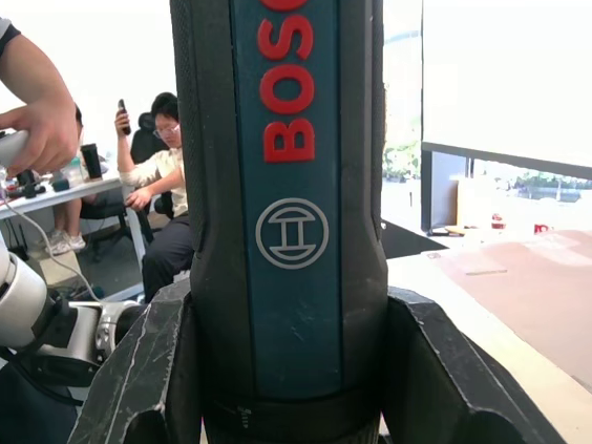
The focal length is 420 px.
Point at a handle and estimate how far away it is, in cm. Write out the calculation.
Position in the image: (288, 207)
Edges: (195, 248), (378, 243)
Size in pixels = √((378 - 195)² + (248 - 243)²) = 183 px
Real size ≈ 3.1 cm
Depth = focal length · real size / size in pixels = 420 · 3.1 / 183 = 7.1 cm
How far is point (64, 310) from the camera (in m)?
0.36
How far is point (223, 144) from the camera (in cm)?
6.4
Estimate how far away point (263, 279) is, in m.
0.07
